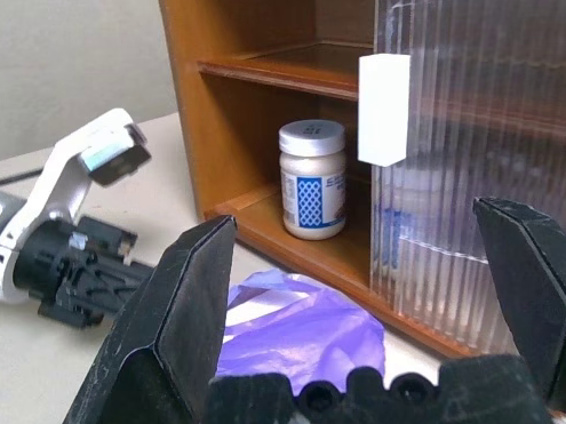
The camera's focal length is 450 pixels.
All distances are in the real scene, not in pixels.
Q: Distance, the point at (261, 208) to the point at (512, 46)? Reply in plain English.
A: The distance is about 28.5 cm.
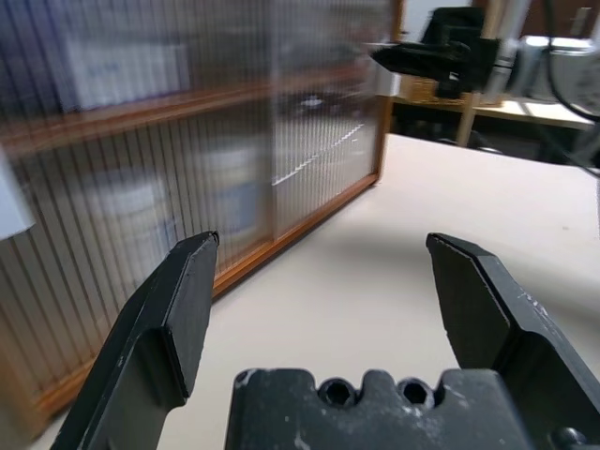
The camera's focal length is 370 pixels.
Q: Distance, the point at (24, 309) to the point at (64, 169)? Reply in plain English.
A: The distance is about 7.8 cm.
